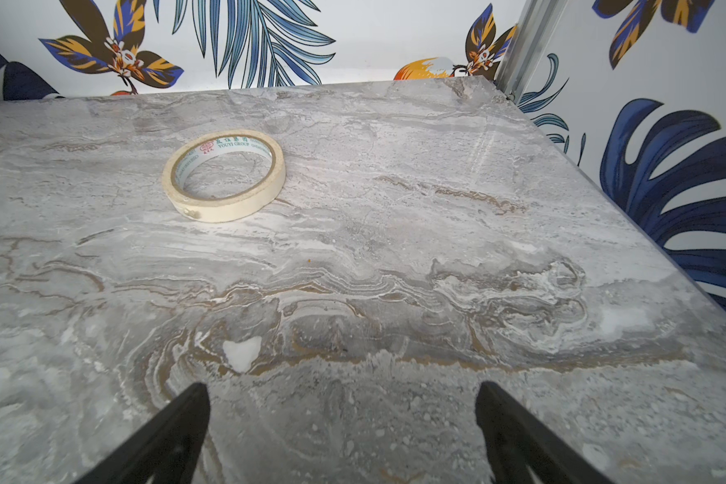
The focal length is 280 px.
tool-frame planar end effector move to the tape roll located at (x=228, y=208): 8.9 centimeters to the left / 1.7 centimeters up
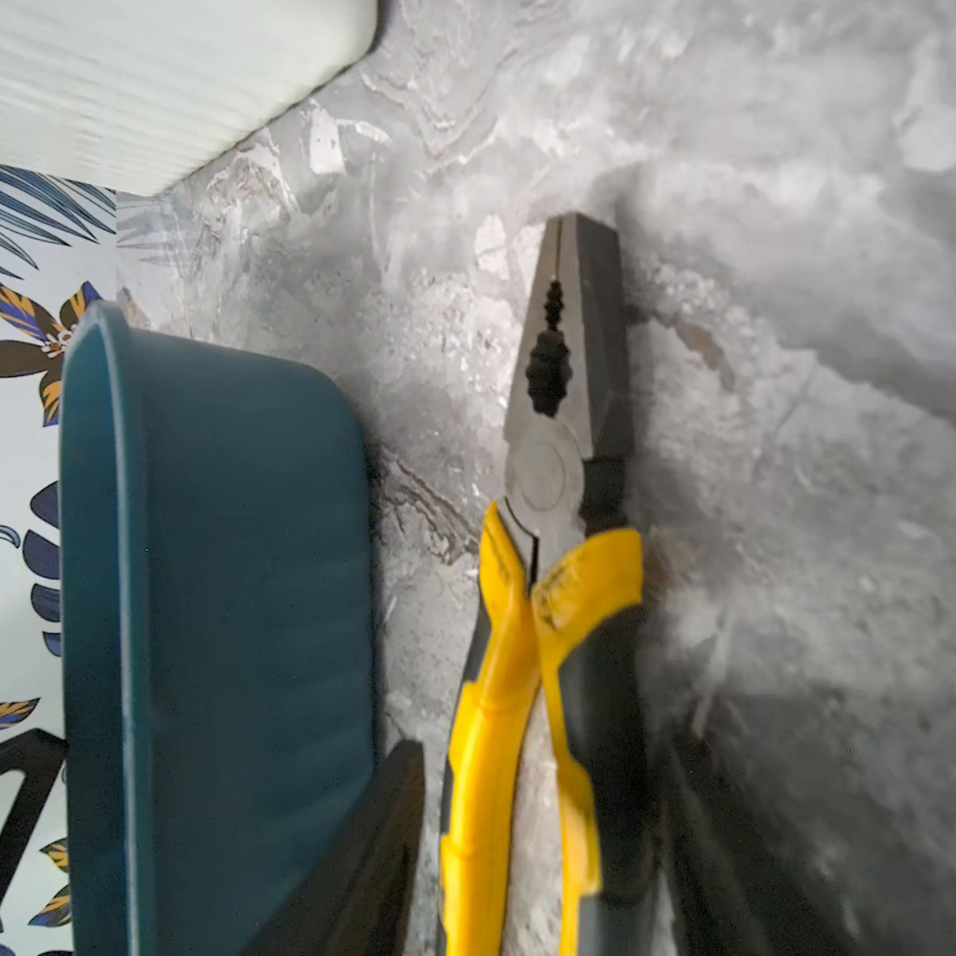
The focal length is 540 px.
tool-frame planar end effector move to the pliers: 0.1 centimeters to the right / 2.5 centimeters up
